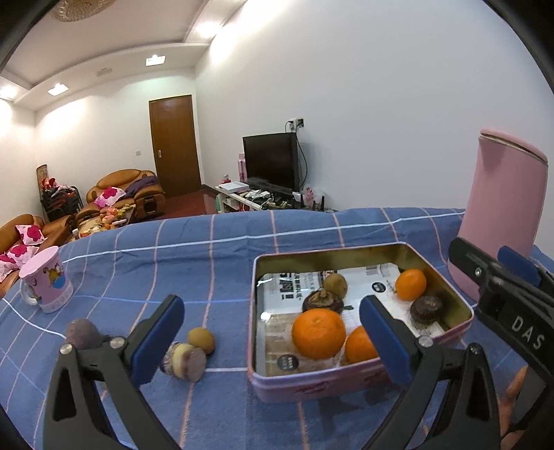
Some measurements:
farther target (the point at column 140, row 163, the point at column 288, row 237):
point at column 140, row 163
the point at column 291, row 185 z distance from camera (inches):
61
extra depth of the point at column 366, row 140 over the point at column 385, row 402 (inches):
37
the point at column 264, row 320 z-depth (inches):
8
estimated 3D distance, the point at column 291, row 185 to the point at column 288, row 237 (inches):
53
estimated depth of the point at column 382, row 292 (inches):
9
